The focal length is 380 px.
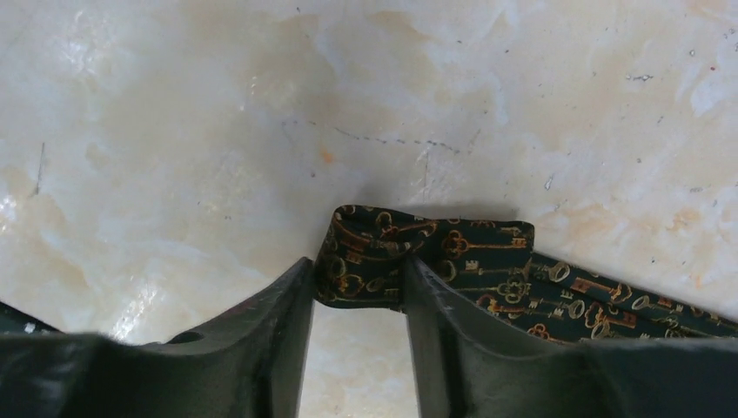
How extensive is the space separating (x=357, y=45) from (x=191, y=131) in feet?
0.216

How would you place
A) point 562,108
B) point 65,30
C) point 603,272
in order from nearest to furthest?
point 65,30 < point 562,108 < point 603,272

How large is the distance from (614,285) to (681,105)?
0.081 metres

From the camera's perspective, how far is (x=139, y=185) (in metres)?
0.138

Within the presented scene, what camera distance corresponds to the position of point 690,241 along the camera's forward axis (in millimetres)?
175

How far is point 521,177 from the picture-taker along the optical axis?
0.154 m

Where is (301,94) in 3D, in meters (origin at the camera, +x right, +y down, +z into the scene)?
(-0.024, -0.042, 0.134)

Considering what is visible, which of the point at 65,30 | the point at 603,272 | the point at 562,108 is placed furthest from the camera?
the point at 603,272

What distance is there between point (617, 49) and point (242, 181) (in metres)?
0.150

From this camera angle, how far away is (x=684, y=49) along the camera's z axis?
14.3 centimetres

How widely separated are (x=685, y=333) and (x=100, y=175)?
27.1 centimetres

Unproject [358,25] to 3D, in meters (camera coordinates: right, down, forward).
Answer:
(-0.004, -0.063, 0.128)

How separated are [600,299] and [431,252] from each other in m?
0.090

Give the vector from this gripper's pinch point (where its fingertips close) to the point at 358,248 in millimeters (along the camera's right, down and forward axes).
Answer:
(0, -7, -10)

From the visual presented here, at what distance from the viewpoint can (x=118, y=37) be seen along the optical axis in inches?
4.77

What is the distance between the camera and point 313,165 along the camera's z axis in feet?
0.468

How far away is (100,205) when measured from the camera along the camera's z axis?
13.9 centimetres

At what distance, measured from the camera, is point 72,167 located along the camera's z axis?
0.133 m

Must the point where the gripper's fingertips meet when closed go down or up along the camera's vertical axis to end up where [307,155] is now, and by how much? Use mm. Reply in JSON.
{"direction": "up", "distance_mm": 41}

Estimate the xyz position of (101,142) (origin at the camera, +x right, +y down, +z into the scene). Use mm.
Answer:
(-95, -24, 131)

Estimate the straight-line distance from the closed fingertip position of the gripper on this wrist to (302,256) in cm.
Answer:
2.4

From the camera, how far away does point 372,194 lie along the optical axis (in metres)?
0.149

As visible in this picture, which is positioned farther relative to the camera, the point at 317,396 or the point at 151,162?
the point at 317,396

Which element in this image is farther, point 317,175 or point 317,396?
point 317,396

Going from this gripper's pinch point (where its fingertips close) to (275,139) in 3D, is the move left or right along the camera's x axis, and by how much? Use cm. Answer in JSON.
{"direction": "left", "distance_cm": 3.0}

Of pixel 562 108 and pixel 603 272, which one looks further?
pixel 603 272

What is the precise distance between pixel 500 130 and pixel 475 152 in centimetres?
1.3
